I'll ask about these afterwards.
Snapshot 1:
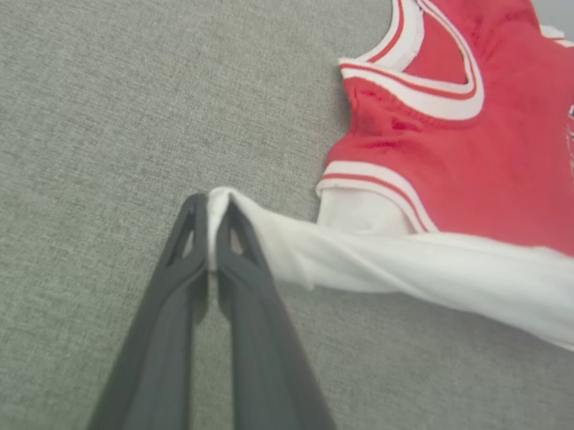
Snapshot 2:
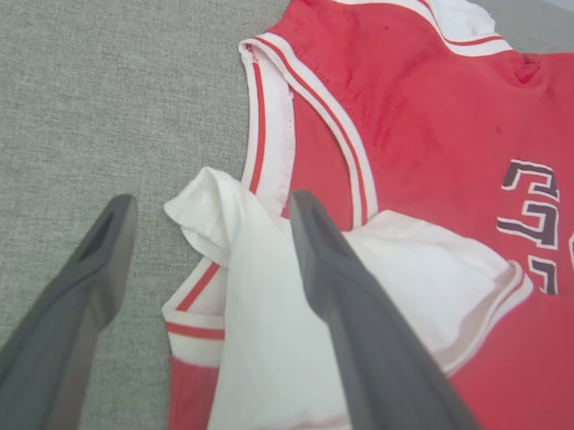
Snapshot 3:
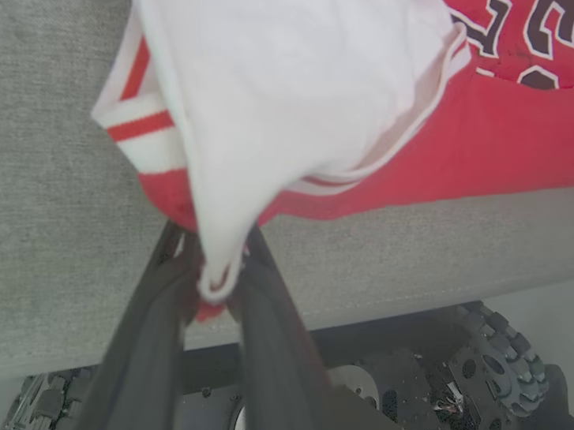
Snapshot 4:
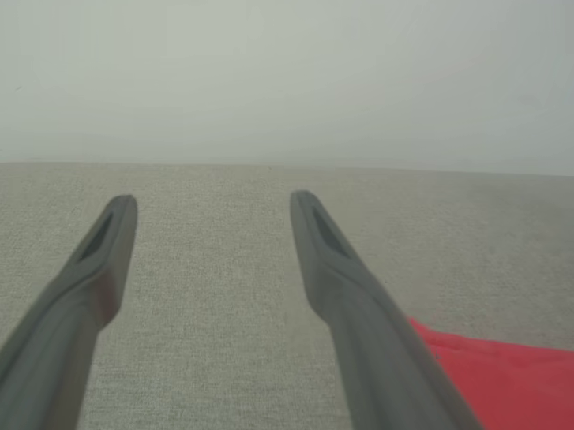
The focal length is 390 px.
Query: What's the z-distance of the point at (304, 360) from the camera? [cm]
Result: 27.0 cm.
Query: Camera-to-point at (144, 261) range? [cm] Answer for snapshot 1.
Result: 13.4 cm.
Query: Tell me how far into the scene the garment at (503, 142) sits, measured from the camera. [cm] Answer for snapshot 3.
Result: 20.1 cm.
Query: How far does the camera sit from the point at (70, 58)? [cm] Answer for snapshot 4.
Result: 54.2 cm.
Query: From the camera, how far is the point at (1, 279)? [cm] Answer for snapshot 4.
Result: 28.3 cm.
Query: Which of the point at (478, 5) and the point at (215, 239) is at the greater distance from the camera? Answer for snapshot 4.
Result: The point at (478, 5).
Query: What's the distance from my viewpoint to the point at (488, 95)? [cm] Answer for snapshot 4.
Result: 69.2 cm.
